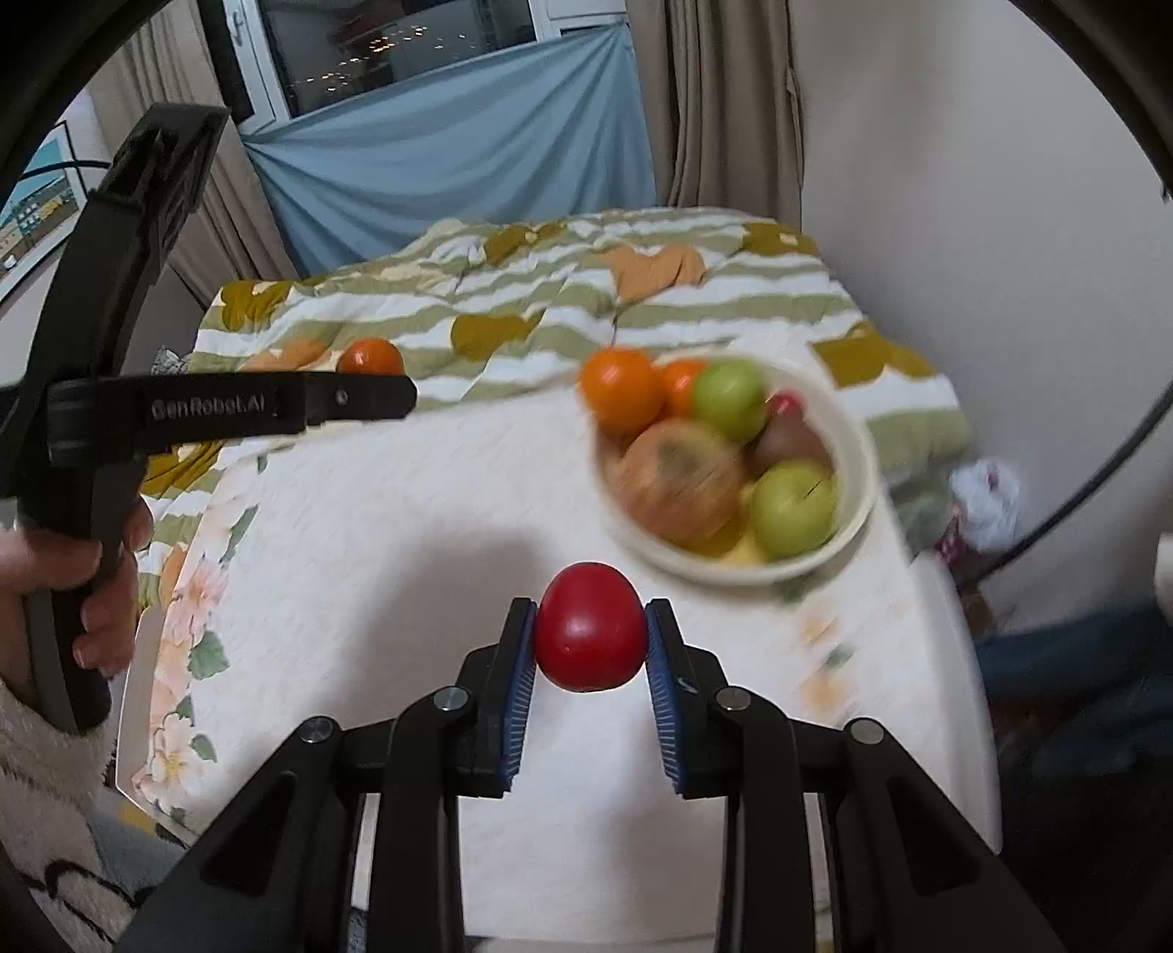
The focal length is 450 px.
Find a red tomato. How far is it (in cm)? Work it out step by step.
Pixel: (592, 627)
Edge pixels: (535, 627), (646, 627)
Apparent span = 646 - 535 = 111 px
True span ≈ 2.8 cm
Depth = focal length · true span / apparent span = 450 · 2.8 / 111 = 11.4 cm
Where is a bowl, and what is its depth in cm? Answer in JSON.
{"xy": [849, 441], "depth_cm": 28.1}
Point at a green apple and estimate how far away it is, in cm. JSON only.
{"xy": [792, 504], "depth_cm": 22.6}
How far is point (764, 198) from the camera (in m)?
1.121
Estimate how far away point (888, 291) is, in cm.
76.7
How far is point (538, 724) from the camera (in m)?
0.230
